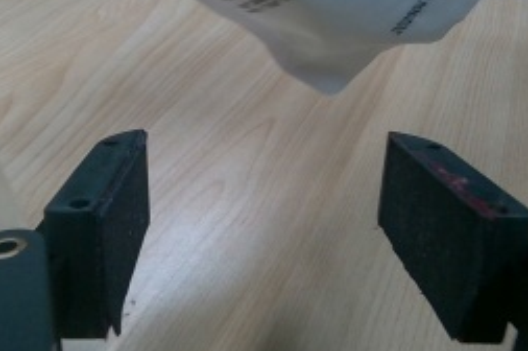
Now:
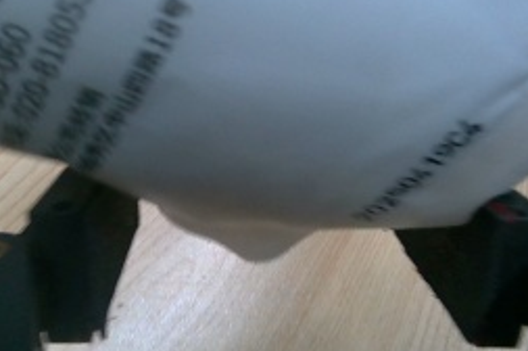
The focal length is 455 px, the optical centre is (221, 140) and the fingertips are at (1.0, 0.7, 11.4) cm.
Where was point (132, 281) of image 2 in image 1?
[167, 207]
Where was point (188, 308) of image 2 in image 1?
[209, 233]
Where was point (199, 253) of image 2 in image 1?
[229, 175]
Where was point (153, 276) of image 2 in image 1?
[187, 197]
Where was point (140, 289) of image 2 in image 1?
[174, 213]
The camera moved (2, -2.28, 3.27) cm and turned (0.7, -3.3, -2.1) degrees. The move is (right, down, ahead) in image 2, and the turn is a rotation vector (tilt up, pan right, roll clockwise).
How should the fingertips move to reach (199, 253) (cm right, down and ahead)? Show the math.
Match in image 1: (229, 175)
Lens distortion: small
With the camera's turn undone = (229, 175) rotated by (-0.7, 3.3, 2.1) degrees = (254, 181)
Parallax in y = 181 - 253 = -72 px
Pixels from centre = 181 - 140 = 41 px
Depth = (focal length · move down - pixels from centre · move ahead) / parallax = (455 · (-2.28) - 41 · 3.27) / (-72) = (-1037.4 - 134.07) / (-72) = -1171.47 / (-72) = 16.3 cm
Right of the camera = (x - centre x) · depth / focal length = (199 - 221) · 16.3 / 455 = -0.8 cm
Down from the camera = (y - centre y) · depth / focal length = (253 - 140) · 16.3 / 455 = 4.0 cm
From the fingertips = (right, down, depth) - fingertips = (-0.8, 4.0, 16.3) - (1.0, 0.7, 11.4) = (-1.8, 3.3, 4.9) cm
Would closing now pinch that exact spot? no
